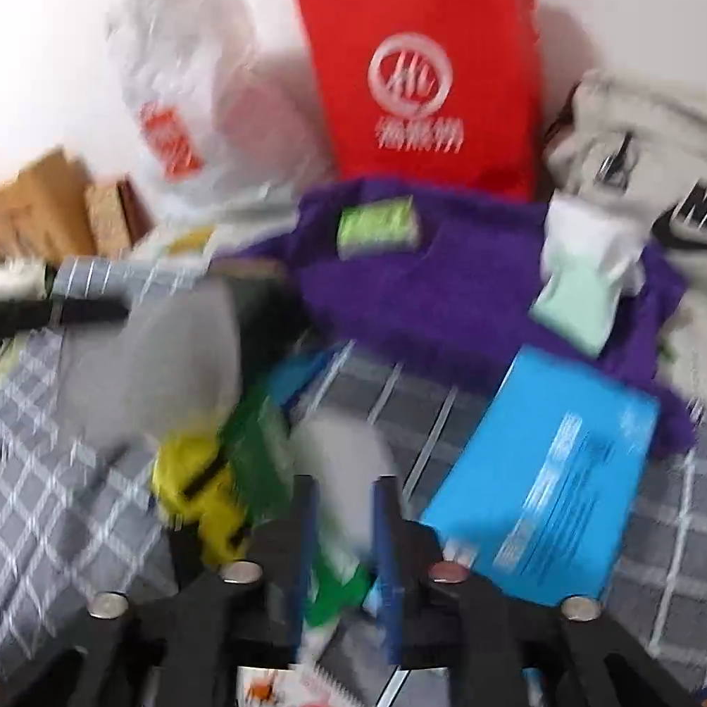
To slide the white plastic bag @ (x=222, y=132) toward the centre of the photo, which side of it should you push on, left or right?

left

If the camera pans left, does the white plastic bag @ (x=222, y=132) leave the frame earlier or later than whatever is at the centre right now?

later

